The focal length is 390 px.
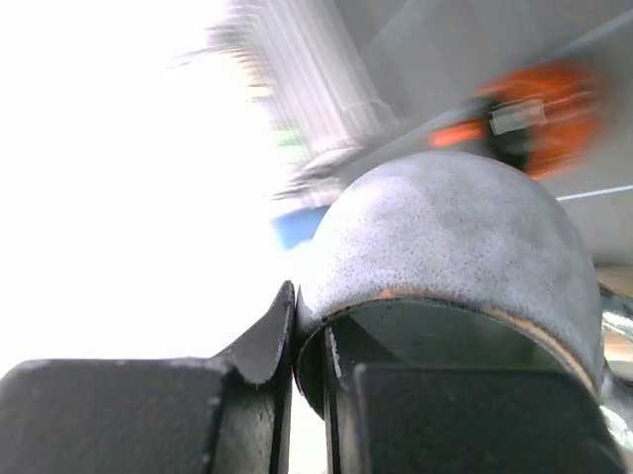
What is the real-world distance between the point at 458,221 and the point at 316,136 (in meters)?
0.67

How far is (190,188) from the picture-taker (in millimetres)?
887

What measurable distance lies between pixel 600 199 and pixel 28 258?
0.95 meters

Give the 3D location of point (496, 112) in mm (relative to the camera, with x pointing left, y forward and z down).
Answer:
(-139, 301, -98)

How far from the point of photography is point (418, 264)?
9.9cm

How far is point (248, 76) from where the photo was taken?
2.949ft

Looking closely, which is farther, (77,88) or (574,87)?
(77,88)

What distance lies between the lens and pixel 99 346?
31.79 inches

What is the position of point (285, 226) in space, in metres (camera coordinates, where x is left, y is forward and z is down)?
(0.065, 0.779, -0.020)

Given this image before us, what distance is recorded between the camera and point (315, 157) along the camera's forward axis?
750 mm

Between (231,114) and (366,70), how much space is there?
1.645 ft

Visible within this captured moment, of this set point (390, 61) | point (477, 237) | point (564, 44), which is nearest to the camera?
point (477, 237)

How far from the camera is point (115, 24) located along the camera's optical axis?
0.69 meters

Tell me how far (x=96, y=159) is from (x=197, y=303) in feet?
1.26

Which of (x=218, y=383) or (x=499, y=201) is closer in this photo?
(x=218, y=383)

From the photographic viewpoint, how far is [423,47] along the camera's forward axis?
404mm

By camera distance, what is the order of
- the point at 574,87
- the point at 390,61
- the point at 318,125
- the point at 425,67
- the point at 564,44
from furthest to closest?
the point at 318,125, the point at 390,61, the point at 425,67, the point at 564,44, the point at 574,87

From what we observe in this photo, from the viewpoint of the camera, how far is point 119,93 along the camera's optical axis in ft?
2.81

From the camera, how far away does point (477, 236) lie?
0.10 m

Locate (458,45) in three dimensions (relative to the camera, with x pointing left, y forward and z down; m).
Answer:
(-0.134, 0.365, -0.182)

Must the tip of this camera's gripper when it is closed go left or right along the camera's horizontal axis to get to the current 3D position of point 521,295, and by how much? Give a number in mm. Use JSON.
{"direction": "right", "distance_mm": 51}

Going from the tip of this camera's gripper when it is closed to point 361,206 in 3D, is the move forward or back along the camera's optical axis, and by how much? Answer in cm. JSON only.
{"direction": "back", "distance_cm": 2.9}

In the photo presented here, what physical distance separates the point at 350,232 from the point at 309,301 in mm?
24

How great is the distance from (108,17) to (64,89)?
0.779 feet

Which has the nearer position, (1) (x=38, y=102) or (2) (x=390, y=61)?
(2) (x=390, y=61)

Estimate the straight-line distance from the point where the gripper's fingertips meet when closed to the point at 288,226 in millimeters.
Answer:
612

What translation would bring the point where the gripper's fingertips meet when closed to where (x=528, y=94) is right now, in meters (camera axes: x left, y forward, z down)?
(-0.152, 0.122, -0.119)
